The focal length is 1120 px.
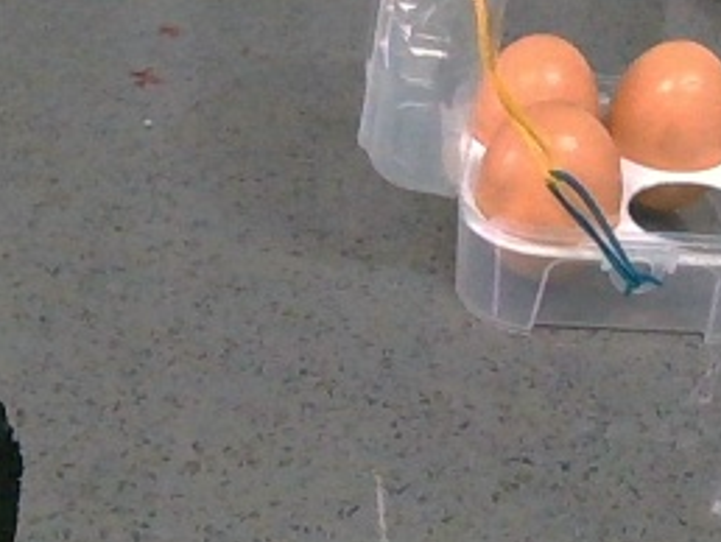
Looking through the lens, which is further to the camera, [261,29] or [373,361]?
[261,29]

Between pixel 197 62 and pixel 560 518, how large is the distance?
280 millimetres

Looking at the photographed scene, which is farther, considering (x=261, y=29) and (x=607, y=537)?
(x=261, y=29)

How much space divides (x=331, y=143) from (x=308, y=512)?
185 millimetres

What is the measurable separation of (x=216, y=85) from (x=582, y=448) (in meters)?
0.239

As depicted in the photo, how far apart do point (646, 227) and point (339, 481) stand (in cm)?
12.3

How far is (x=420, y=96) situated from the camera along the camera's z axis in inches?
12.55

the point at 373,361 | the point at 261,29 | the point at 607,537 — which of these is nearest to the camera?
the point at 607,537

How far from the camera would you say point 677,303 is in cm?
32.6

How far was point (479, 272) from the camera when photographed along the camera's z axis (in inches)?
13.07

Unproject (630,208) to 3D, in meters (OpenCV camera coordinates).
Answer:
(0.081, -0.019, 0.336)

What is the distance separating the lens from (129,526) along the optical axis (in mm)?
267

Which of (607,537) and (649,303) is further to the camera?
(649,303)

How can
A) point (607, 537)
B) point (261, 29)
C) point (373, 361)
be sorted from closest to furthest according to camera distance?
point (607, 537), point (373, 361), point (261, 29)

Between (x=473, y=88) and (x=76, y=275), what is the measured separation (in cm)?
13.5

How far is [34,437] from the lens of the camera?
29.0 cm

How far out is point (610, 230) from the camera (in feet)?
1.021

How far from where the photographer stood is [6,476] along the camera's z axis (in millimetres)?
100

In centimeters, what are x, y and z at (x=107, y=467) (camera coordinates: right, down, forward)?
(-6.3, 4.9, 28.2)

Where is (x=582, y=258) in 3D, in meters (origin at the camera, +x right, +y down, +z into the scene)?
(0.063, -0.004, 0.314)

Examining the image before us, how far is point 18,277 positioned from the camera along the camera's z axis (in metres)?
0.345

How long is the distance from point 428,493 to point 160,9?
1.074 ft

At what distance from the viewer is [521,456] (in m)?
0.292
